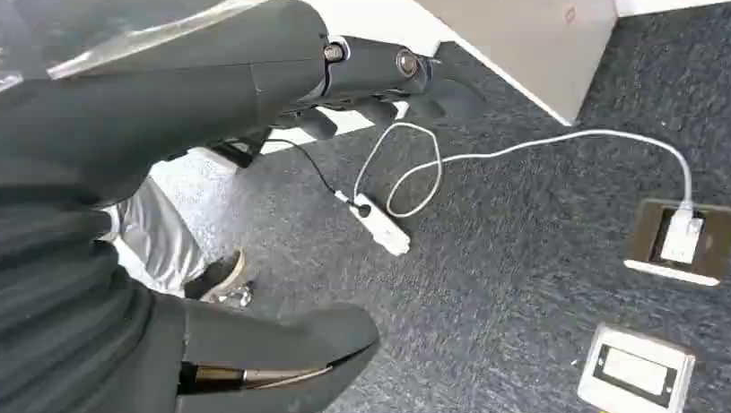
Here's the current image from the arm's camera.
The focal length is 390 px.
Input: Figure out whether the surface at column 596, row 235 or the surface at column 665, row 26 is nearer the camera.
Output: the surface at column 596, row 235
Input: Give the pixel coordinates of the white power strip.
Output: column 379, row 224
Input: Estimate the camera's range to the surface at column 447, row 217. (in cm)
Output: 77 cm
